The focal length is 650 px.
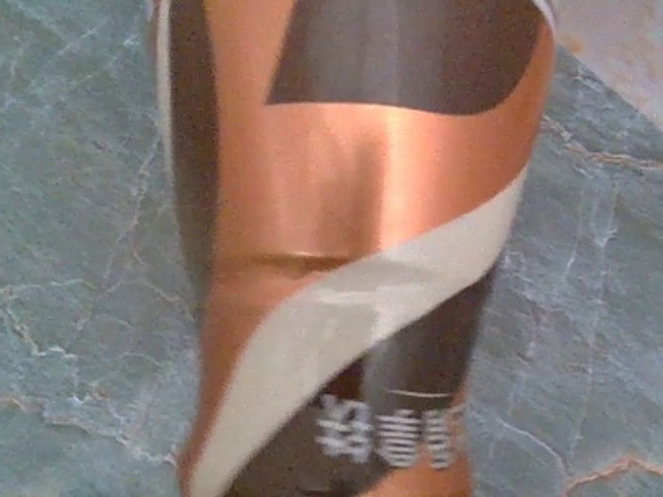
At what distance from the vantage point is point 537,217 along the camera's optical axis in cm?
12.2

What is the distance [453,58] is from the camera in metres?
0.074

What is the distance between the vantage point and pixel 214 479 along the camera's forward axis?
2.79 inches

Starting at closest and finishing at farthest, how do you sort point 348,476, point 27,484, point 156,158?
point 348,476, point 27,484, point 156,158

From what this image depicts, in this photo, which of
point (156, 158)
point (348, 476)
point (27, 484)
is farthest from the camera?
point (156, 158)

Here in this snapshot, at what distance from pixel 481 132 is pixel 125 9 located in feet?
0.285

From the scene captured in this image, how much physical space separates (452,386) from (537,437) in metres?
0.040

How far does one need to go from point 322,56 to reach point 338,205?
1.6 centimetres

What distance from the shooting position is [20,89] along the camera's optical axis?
125mm

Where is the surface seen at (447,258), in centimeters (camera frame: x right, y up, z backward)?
(1.3, -0.1, -7.4)

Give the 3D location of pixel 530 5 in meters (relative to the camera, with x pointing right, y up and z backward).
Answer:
(0.025, 0.030, -0.079)

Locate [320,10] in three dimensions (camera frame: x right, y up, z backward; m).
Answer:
(-0.001, 0.025, -0.071)

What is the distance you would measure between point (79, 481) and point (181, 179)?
53 millimetres

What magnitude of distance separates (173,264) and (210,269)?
4.2cm

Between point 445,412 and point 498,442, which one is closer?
point 445,412

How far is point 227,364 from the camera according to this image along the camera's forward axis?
72 millimetres

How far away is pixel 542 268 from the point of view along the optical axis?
0.388ft

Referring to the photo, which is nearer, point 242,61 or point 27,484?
point 242,61

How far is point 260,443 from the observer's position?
0.070 meters

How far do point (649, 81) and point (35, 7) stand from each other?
12.3cm

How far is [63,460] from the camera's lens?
0.101m

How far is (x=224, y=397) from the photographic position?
72 millimetres

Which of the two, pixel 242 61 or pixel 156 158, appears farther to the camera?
pixel 156 158
